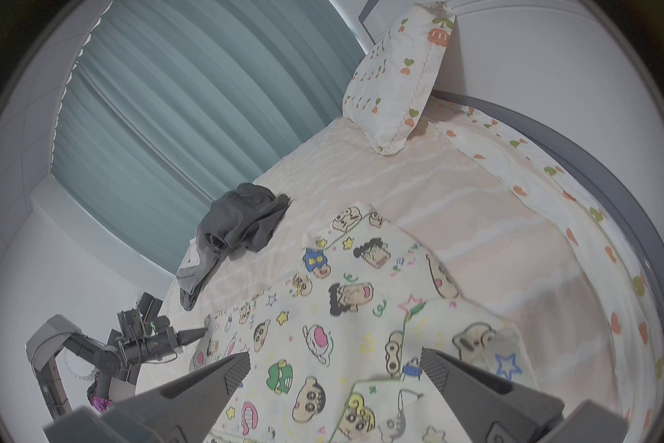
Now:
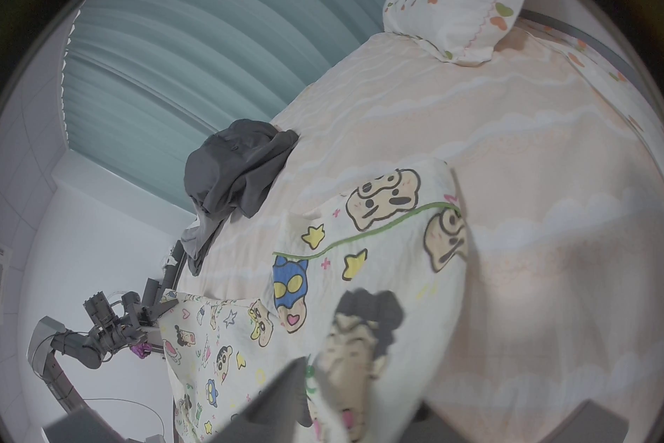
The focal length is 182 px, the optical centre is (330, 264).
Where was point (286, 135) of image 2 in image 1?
[284, 198]
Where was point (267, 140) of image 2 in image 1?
[270, 199]
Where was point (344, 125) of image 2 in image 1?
[324, 193]
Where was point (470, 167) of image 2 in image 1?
[383, 208]
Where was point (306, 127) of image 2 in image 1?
[294, 192]
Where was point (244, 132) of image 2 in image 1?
[253, 192]
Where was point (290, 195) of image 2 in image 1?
[295, 232]
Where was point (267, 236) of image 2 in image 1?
[281, 256]
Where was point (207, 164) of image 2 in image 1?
[230, 210]
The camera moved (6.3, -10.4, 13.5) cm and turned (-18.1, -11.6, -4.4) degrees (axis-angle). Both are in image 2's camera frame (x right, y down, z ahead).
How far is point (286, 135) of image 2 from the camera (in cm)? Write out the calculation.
In image 1: (284, 198)
Lens distortion: too large to triangulate
Depth ~ 28.2 cm
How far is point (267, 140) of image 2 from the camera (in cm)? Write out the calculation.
In image 1: (270, 199)
Lens distortion: too large to triangulate
Depth ~ 30.7 cm
